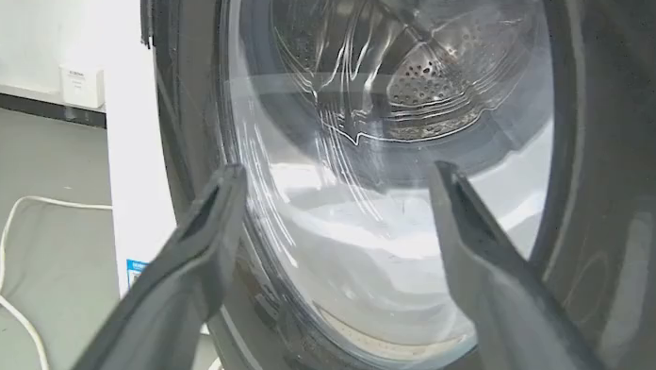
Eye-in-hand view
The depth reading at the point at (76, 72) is 42.0 inches.
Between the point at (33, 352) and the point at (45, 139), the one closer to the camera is the point at (33, 352).
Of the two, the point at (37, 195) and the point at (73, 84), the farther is the point at (73, 84).
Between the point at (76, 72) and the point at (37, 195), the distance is 12.9 inches.
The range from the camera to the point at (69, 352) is 25.0 inches.
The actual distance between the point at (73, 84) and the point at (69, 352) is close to 27.3 inches.
